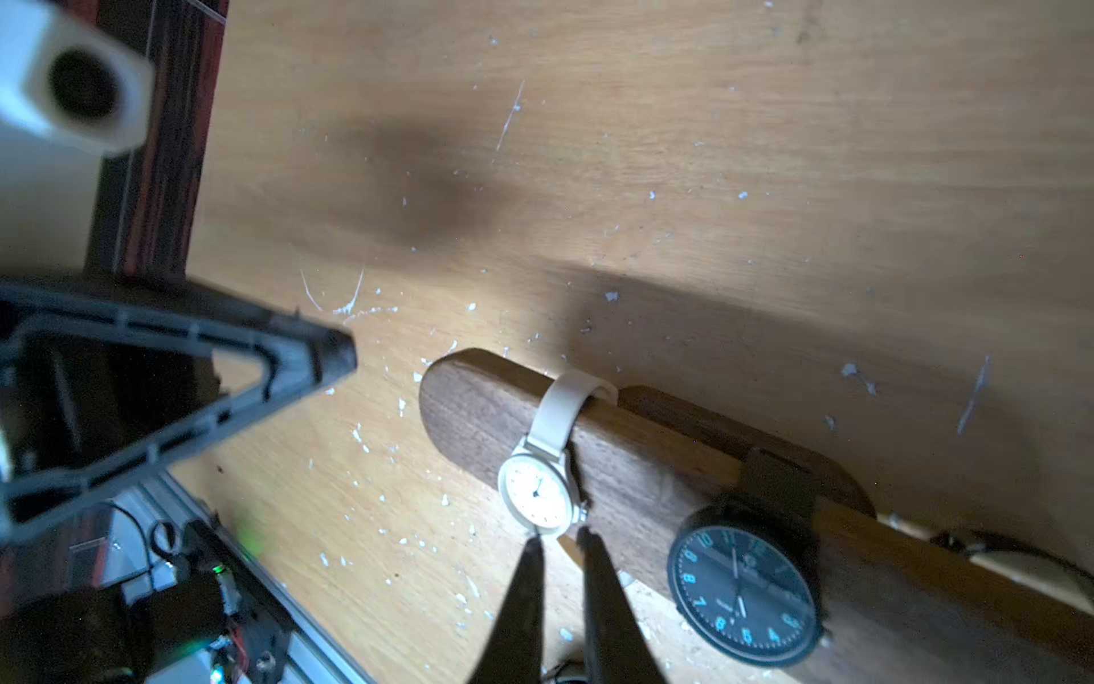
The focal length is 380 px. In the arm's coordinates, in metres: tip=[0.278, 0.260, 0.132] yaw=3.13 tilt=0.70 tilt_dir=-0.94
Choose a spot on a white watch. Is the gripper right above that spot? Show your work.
White watch: pixel (537, 485)
Going straight down, the gripper lands at: (610, 505)
Gap right in the image ~ -0.025 m
Gap up in the image ~ 0.005 m
Image right, in the arm's axes = (cos(yaw), sin(yaw)) = (cos(3.13), sin(3.13)) = (-1.000, 0.012)
Image up, in the arm's axes = (-sin(yaw), cos(yaw)) = (-0.012, -1.000)
Move = gap right * image right + gap up * image up = -0.025 * (-1.000, 0.012) + 0.005 * (-0.012, -1.000) = (0.025, -0.005) m
New position = tip + move = (0.278, 0.260) + (0.025, -0.005) = (0.303, 0.255) m
Length of the move = sqrt(0.025**2 + (-0.005)**2) = 0.025 m
Lined up (within 0.02 m)? 0.025 >= 0.02, so no
